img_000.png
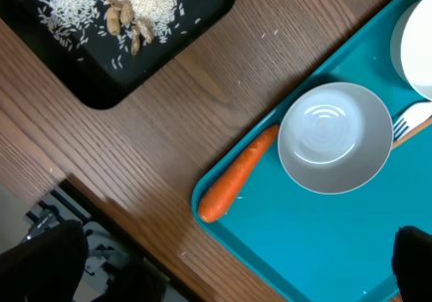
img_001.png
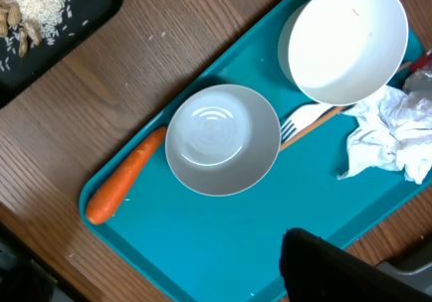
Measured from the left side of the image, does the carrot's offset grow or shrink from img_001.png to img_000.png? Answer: Grow.
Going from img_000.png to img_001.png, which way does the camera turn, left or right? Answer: Right.
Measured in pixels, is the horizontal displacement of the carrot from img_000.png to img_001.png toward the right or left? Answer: Left.
